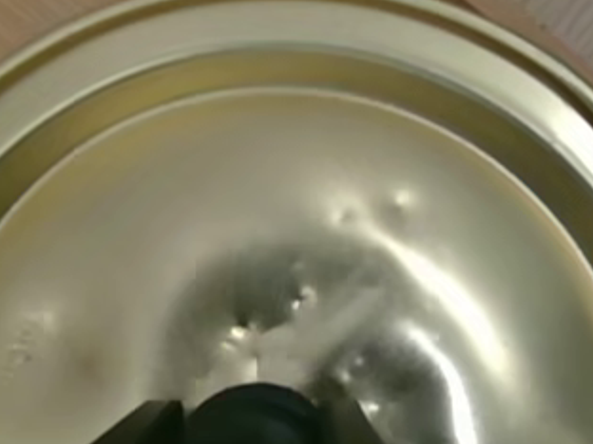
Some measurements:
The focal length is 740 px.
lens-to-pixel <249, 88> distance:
141 mm.
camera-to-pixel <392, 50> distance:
134 mm.
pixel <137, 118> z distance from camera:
143 mm.
